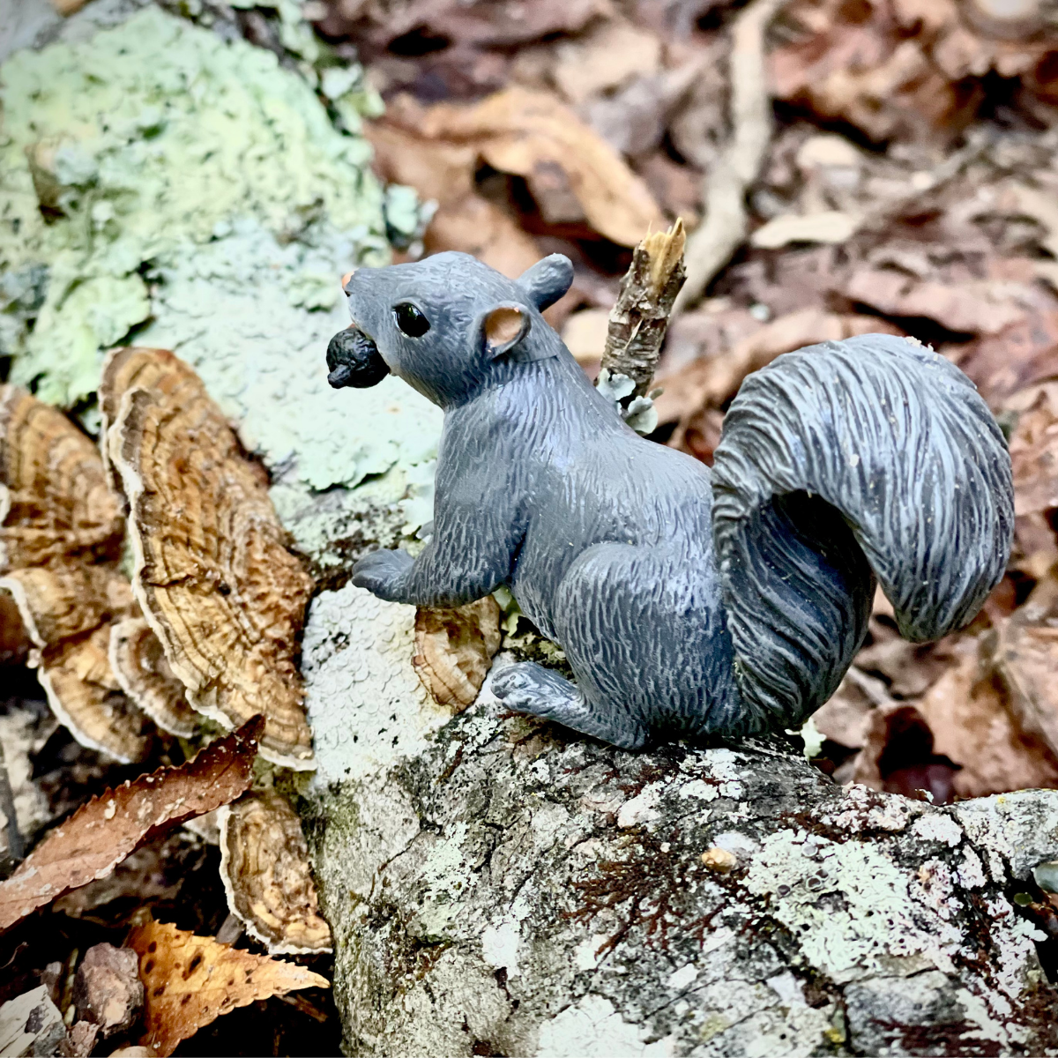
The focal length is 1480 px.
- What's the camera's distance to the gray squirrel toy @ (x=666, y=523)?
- The camera is 176 millimetres from the gray squirrel toy @ (x=666, y=523).
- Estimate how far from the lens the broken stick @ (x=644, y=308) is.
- Estimated at 216 millimetres.
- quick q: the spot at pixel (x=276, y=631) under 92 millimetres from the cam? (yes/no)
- No.
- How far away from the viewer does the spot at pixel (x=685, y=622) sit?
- Roughly 173 millimetres.
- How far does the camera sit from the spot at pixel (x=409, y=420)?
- About 231 millimetres.
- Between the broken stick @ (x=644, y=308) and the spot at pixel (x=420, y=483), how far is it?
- Straight line: 42 millimetres.
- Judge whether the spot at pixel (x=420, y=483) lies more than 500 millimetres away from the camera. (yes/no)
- No.
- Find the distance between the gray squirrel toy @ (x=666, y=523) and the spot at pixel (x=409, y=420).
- Estimated: 67 millimetres.
